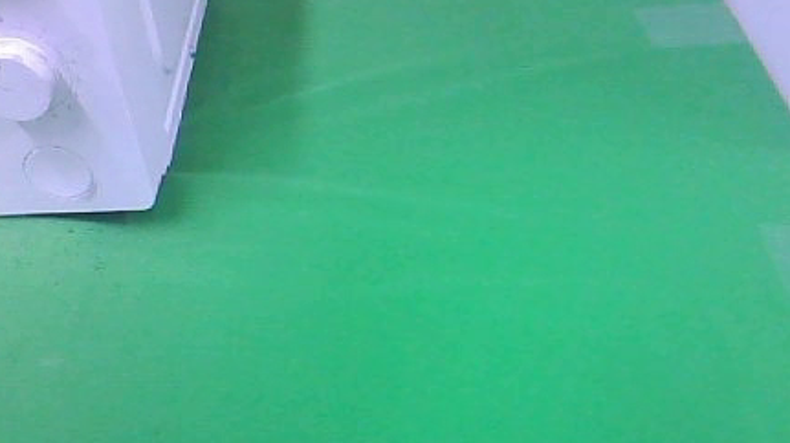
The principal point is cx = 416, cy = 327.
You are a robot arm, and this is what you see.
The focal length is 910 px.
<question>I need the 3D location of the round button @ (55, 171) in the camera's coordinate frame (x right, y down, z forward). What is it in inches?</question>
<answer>[-7.6, -3.3, 19.4]</answer>
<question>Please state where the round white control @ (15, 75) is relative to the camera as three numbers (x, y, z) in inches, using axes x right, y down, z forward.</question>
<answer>[-7.4, -4.6, 17.0]</answer>
